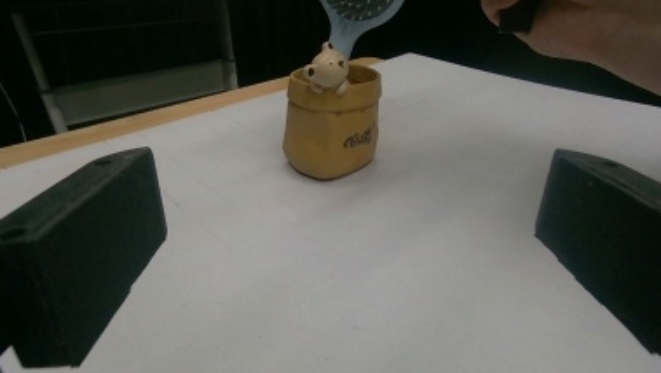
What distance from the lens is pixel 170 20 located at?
5.401 feet

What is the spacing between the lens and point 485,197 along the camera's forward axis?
0.982ft

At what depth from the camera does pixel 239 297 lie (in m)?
0.209

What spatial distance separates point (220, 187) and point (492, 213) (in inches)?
8.32

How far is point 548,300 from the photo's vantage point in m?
0.211

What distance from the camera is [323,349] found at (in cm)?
18.3

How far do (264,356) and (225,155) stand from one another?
215 mm

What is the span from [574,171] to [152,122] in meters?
0.446

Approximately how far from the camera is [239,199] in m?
0.291

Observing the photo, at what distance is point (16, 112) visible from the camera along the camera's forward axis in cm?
134.1

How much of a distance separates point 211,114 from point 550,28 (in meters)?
0.342

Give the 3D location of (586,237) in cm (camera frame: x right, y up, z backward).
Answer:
(4.9, -1.0, -7.2)

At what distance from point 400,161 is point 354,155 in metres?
0.056

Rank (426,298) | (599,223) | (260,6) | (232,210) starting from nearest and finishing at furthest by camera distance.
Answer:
1. (599,223)
2. (426,298)
3. (232,210)
4. (260,6)

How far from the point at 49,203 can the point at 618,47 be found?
0.984 feet

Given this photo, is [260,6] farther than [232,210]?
Yes

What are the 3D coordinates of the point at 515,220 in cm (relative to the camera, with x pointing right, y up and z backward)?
(13.5, -2.5, -27.5)

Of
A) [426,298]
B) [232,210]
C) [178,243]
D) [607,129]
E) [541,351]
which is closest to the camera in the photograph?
[541,351]

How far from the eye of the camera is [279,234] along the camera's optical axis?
0.841ft

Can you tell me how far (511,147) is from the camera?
0.378 metres

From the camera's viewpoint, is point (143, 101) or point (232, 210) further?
point (143, 101)

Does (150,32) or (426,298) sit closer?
(426,298)

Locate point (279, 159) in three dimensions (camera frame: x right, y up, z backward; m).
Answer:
(-0.046, 0.025, -0.347)
